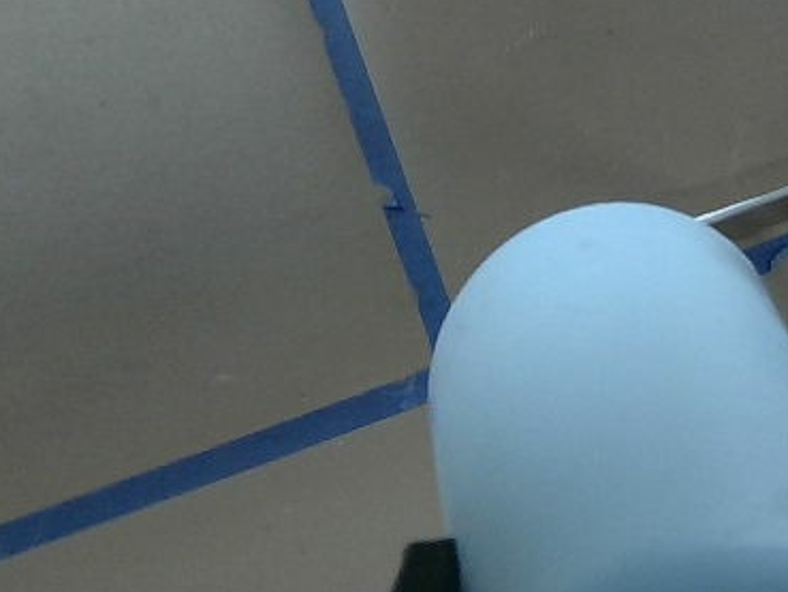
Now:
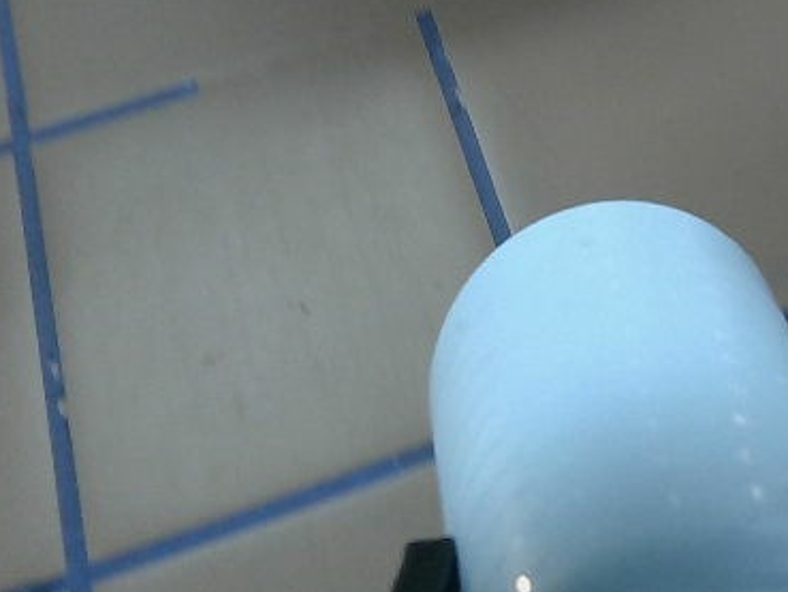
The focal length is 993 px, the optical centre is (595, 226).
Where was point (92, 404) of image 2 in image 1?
out of view
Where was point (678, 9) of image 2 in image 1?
out of view
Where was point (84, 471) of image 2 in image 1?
out of view
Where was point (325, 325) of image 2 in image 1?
out of view
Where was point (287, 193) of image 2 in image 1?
out of view
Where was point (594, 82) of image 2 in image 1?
out of view
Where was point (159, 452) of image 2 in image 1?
out of view
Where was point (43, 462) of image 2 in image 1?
out of view
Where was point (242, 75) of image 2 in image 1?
out of view
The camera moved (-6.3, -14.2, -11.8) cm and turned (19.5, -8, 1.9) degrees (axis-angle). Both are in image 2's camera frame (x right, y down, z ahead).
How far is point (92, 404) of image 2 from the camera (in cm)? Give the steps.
In image 1: out of view, so can't triangulate
Depth: about 49.9 cm
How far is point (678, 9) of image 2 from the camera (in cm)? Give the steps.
In image 1: out of view, so can't triangulate
Depth: about 59.1 cm
